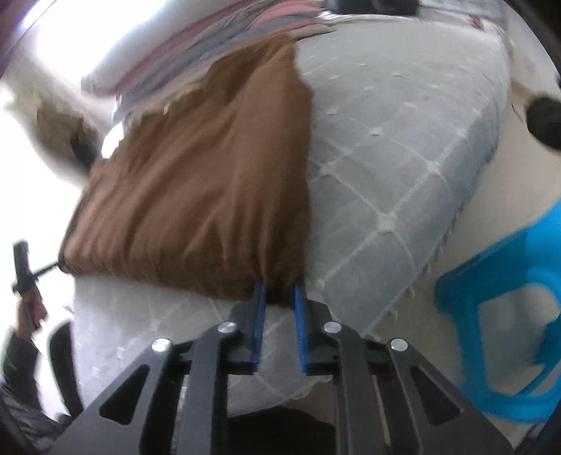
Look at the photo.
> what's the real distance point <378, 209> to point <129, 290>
about 29.0 centimetres
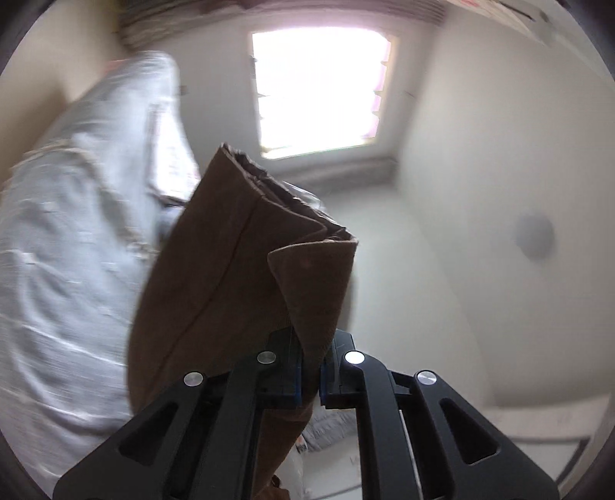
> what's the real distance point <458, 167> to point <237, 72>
about 218.5 centimetres
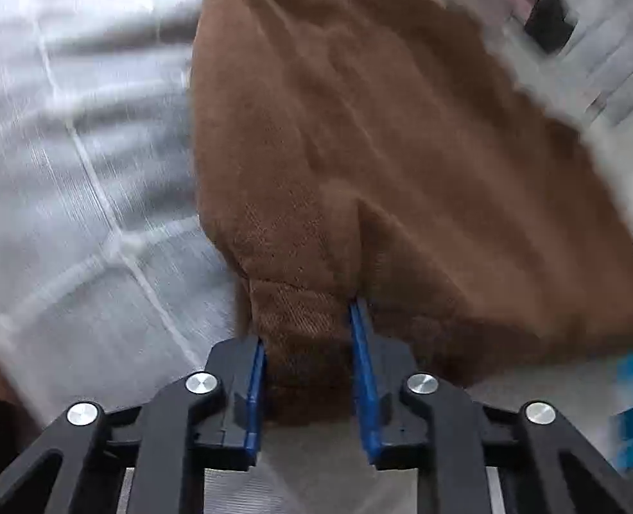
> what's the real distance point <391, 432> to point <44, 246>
about 13.7 centimetres
